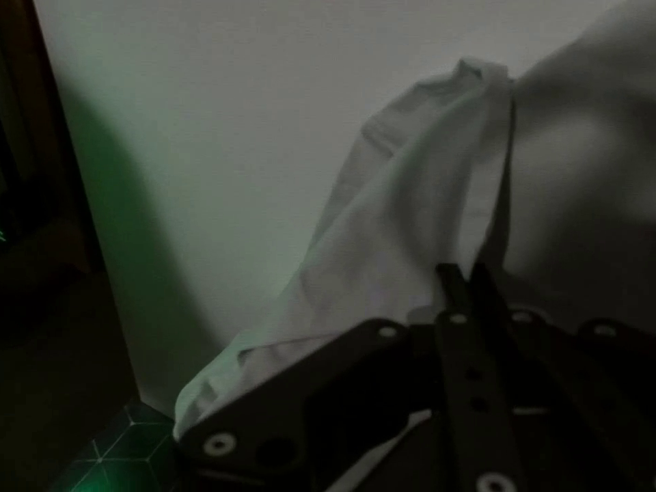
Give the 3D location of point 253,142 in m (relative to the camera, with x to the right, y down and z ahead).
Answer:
(-0.035, -0.050, 0.245)

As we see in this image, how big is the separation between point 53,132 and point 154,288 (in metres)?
0.125

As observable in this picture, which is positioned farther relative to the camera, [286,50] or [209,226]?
[209,226]

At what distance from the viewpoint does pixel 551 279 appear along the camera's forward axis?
188 mm

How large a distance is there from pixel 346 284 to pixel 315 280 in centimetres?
1.3

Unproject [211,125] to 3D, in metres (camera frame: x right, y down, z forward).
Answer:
(-0.057, -0.059, 0.252)

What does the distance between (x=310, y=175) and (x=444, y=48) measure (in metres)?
0.090

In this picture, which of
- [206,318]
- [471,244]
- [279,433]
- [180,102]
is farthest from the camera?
[206,318]

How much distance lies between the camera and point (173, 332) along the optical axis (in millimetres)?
417

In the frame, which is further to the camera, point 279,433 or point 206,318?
point 206,318

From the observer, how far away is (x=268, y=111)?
22.9cm

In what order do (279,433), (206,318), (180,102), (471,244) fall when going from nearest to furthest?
(279,433) < (471,244) < (180,102) < (206,318)

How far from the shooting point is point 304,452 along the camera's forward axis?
0.284ft

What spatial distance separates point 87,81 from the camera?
0.279 metres

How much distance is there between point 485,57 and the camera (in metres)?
0.168

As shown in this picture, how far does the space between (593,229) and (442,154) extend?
6.1cm

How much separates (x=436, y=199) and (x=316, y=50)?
3.09 inches

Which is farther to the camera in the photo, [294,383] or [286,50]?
[286,50]

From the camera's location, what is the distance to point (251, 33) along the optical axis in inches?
8.22

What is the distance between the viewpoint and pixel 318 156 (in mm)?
231

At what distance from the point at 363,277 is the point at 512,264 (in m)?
0.059

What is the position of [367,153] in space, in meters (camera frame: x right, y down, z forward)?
(0.016, -0.038, 0.207)

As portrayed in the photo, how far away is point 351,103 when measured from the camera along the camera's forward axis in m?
0.205
